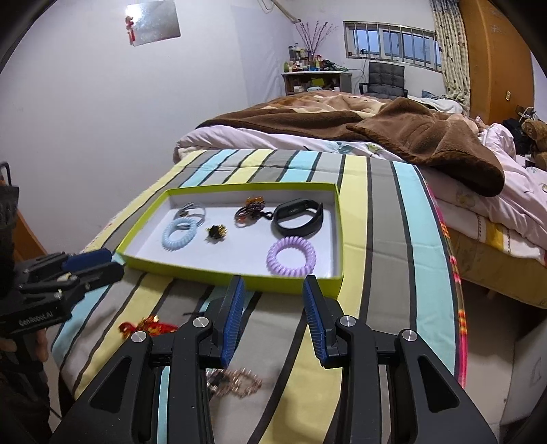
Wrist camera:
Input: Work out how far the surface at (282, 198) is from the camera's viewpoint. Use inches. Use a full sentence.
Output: Along the camera's viewing axis, the surface at (282, 198) is 11.7 in out.
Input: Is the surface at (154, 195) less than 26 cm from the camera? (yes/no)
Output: No
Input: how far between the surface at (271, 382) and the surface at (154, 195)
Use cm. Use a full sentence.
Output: In the real scene, the surface at (271, 382) and the surface at (154, 195) are separated by 40.2 cm, point to point.
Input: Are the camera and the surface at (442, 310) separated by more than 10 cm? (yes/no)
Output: Yes
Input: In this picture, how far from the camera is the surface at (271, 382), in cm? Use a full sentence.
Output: Looking through the camera, the surface at (271, 382) is about 13.6 cm away.
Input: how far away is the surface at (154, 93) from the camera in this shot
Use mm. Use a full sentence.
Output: From where the picture was taken, the surface at (154, 93) is about 1019 mm away.
